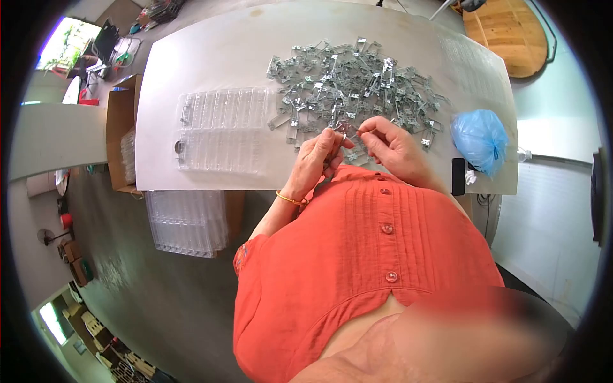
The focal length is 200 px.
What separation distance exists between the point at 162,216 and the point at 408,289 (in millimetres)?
1105

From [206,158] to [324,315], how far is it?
2.400 feet

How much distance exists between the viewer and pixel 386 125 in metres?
0.28

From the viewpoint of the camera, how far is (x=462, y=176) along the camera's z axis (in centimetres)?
67.8

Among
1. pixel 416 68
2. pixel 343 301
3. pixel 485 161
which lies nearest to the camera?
pixel 343 301

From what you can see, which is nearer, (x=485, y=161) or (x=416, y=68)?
(x=485, y=161)

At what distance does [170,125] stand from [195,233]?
52.2cm

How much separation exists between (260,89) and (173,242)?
879 millimetres

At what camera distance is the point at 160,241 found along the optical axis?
0.84 metres

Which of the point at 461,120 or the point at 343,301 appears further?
the point at 461,120

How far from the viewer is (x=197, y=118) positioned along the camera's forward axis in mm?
674

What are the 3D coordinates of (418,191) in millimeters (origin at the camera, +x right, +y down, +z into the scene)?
(155, -7, 243)

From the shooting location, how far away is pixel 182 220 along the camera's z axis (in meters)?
0.82

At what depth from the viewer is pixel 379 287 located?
17.0 centimetres

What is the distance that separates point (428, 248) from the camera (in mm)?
186

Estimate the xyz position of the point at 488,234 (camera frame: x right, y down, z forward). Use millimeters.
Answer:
(1946, 403, 1398)

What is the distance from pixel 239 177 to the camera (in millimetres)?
722

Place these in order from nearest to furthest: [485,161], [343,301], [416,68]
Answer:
[343,301]
[485,161]
[416,68]

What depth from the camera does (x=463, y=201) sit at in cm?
97.9

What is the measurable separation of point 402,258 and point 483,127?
2.421ft

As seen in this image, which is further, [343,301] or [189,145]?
[189,145]

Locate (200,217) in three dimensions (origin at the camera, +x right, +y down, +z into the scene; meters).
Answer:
(-0.494, 0.098, 0.802)

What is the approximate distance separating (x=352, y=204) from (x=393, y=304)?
0.418ft
